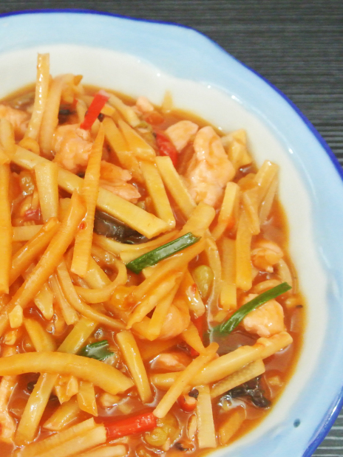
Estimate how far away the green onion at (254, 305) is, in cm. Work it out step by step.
Edges: (214, 334), (286, 282)
Physical size: about 4.1 cm
Apparent size = sqrt((286 - 214)^2 + (334 - 282)^2) = 89 px
Focal length: about 950 px
Distance from the camera = focal length * physical size / apparent size = 950 * 4.1 / 89 = 43.8 cm
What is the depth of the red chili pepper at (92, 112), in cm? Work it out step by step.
Edges: (105, 91), (82, 128)
Physical size: about 2.1 cm
Apparent size = sqrt((105 - 82)^2 + (128 - 91)^2) = 44 px
Distance from the camera = focal length * physical size / apparent size = 950 * 2.1 / 44 = 45.3 cm
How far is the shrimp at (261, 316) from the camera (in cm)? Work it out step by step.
Edges: (241, 323), (284, 323)
Physical size: about 2.0 cm
Apparent size = 284 - 241 = 43 px
Distance from the camera = focal length * physical size / apparent size = 950 * 2.0 / 43 = 44.2 cm
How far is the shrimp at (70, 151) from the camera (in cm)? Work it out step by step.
Edges: (74, 123), (74, 173)
Physical size: about 2.4 cm
Apparent size = 173 - 123 = 50 px
Distance from the camera = focal length * physical size / apparent size = 950 * 2.4 / 50 = 45.6 cm
